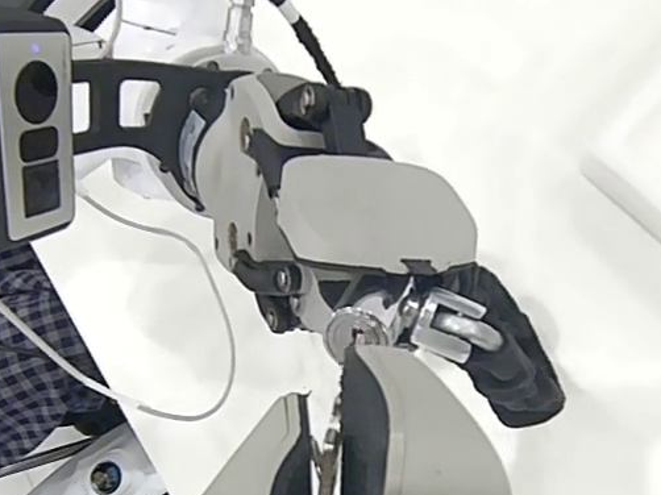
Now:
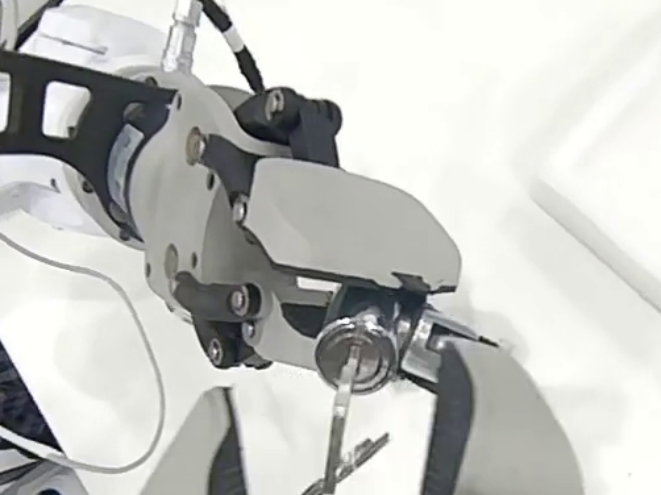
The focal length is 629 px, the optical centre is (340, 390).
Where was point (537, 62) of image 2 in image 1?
[590, 41]
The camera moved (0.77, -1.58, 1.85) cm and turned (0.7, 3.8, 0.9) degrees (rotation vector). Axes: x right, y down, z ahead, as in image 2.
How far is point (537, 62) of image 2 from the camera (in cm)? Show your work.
Match in image 1: (590, 41)
Lens distortion: too large to triangulate
Depth by eye ≈ 42.4 cm
